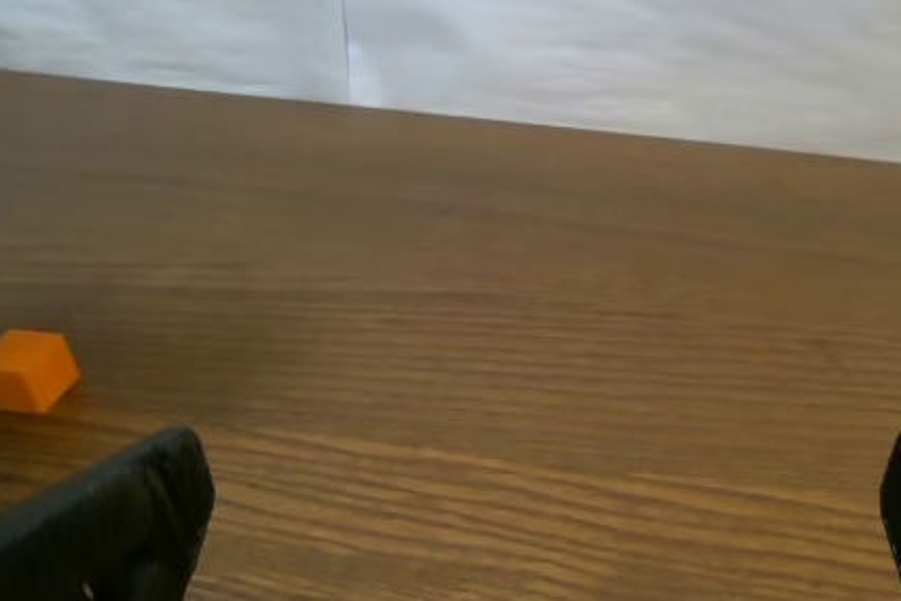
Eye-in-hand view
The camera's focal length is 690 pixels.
**I need the distance from the fingertips to the orange cube.**
30.8 cm.

